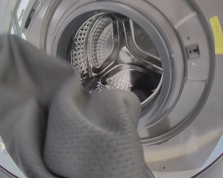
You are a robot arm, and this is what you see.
Question: What's the camera depth reading for the point at (x=58, y=27)? A rough figure will do.
Answer: 176 mm

Question: Between the point at (x=43, y=19) and the point at (x=23, y=26), what's the distance? A rough figure will do.
Answer: 167 mm

Question: Compare the point at (x=23, y=26) with the point at (x=108, y=2): which one is closer to the camera?
Answer: The point at (x=108, y=2)

